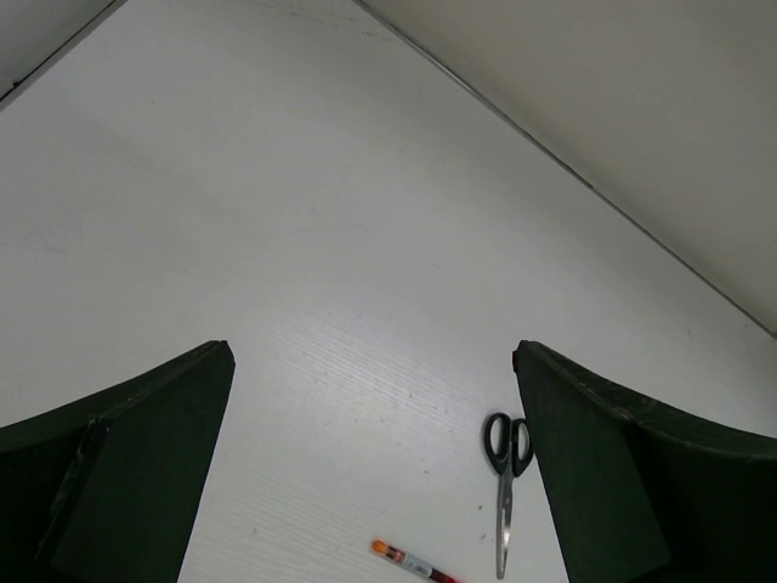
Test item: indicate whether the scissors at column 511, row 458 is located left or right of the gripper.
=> It's right for the scissors at column 511, row 458.
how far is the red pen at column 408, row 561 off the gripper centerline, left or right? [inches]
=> For the red pen at column 408, row 561: 0.8 in to the right.
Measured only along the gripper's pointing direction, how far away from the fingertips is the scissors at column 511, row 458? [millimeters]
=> 101 mm forward.
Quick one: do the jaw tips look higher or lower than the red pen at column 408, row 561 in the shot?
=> In the shot, the jaw tips appear higher than the red pen at column 408, row 561.
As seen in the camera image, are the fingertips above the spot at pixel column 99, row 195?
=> No.
